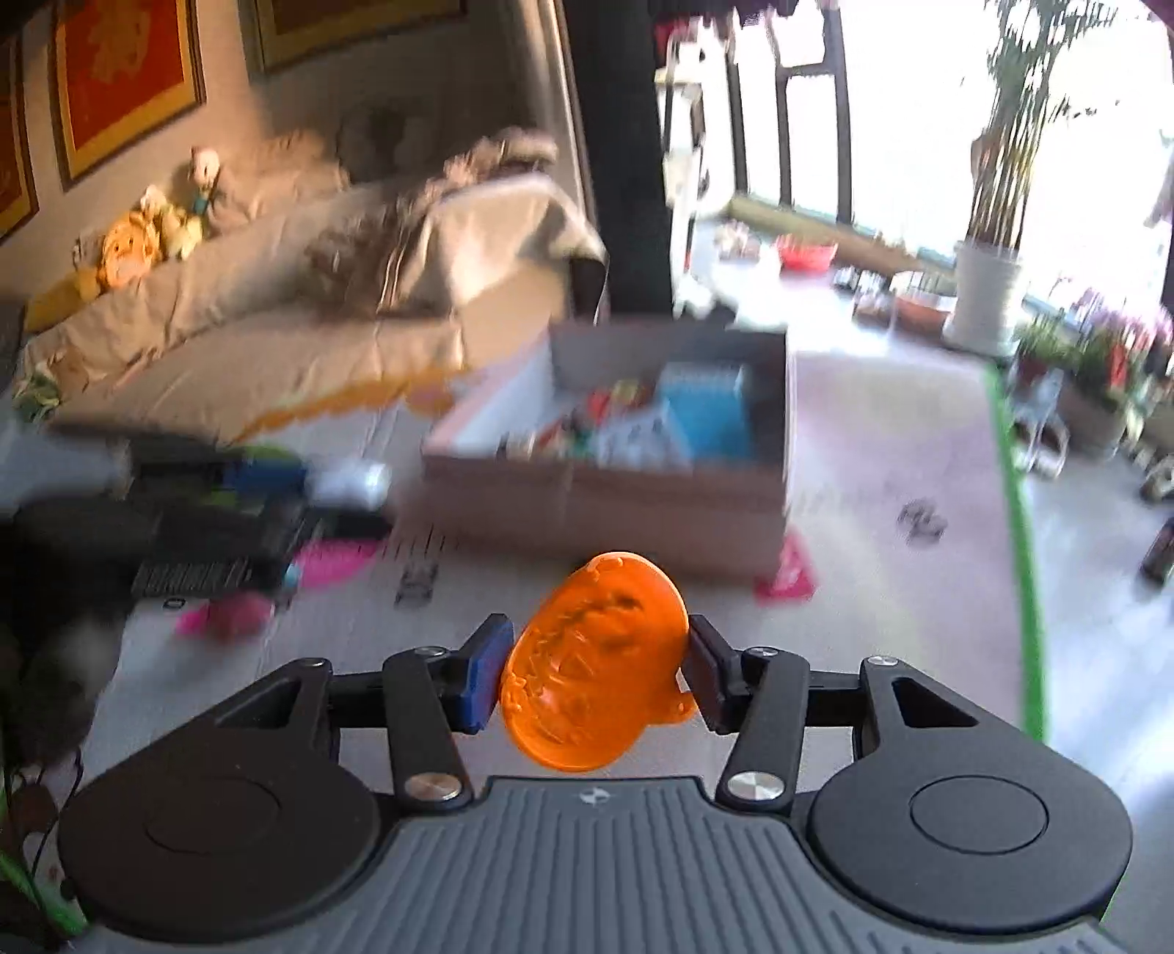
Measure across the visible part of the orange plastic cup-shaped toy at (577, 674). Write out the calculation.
Physical size: about 4.9 cm
Edges: (501, 717), (687, 613)
Apparent size = sqrt((687 - 501)^2 + (717 - 613)^2) = 213 px
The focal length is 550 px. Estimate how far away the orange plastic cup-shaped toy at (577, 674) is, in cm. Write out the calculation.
Depth = focal length * physical size / apparent size = 550 * 4.9 / 213 = 12.7 cm
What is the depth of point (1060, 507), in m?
0.986
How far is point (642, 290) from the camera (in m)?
1.515
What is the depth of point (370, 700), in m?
0.083
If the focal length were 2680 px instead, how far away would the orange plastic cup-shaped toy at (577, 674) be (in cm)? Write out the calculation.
Depth = focal length * physical size / apparent size = 2680 * 4.9 / 213 = 61.7 cm
